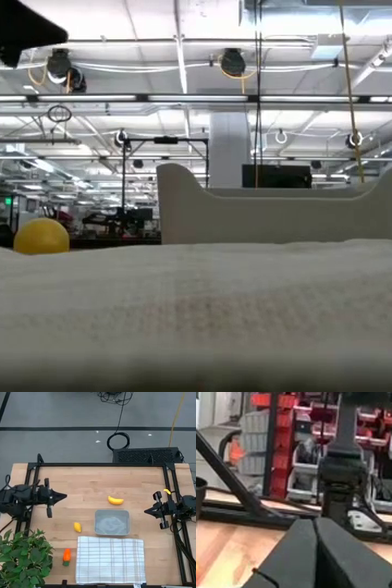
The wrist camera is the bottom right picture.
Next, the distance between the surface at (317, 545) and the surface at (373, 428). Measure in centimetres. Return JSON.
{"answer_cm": 216.0}
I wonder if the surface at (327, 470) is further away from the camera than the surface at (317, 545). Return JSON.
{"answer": true}
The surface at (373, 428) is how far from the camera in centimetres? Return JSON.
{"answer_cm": 218.3}
